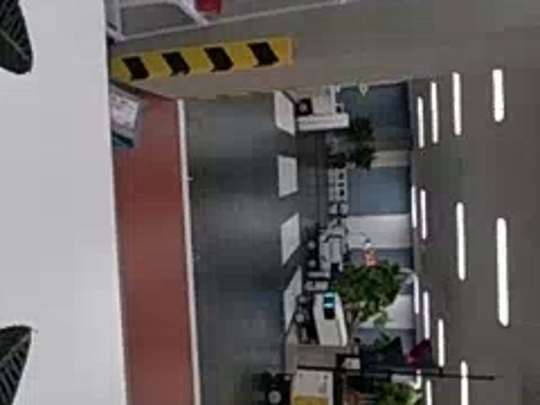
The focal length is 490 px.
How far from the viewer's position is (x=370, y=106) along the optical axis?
11.67m

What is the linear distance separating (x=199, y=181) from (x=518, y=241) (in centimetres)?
386.5

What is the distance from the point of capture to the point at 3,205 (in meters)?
0.31

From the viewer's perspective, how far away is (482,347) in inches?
280.18

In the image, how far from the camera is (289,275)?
7184mm

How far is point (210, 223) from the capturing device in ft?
12.04

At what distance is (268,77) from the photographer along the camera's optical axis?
230.1 centimetres

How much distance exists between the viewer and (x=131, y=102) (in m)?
1.99

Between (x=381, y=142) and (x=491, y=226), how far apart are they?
5504 millimetres

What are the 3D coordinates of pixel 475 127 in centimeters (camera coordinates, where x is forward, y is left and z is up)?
(716.6, -290.1, 107.6)

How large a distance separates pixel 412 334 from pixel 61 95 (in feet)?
37.14

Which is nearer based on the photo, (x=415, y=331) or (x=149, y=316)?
(x=149, y=316)

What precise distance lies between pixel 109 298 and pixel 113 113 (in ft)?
5.36

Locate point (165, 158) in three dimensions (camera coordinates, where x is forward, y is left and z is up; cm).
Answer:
(282.6, 62.0, 25.9)

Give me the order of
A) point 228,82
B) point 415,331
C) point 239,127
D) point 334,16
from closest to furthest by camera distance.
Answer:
point 334,16, point 228,82, point 239,127, point 415,331

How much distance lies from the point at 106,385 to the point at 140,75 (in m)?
1.87

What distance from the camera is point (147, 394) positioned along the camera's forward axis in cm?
256.6

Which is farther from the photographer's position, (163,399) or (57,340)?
(163,399)

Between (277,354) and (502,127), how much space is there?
3830 millimetres

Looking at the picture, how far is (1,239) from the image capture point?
30.4 cm

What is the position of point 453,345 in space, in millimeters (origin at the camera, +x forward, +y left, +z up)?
(9080, -3272, -2571)

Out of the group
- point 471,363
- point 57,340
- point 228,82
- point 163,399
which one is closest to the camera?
point 57,340

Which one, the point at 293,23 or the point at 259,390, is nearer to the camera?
the point at 293,23
